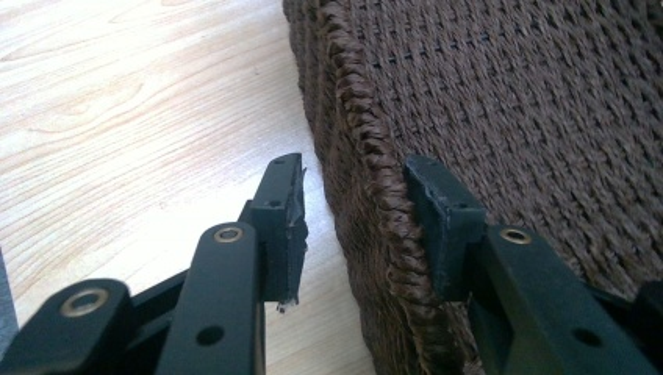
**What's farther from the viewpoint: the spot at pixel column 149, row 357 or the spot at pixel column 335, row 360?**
the spot at pixel column 335, row 360

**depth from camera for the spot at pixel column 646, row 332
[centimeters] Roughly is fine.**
6 cm

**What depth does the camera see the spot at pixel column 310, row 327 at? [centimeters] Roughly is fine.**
19 cm

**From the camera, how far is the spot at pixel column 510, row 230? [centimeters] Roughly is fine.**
8 cm

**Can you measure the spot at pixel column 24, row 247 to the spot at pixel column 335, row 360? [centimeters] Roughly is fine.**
19 cm

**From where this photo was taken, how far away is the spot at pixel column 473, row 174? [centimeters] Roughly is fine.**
20 cm

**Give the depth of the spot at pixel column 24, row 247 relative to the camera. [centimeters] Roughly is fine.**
20 cm

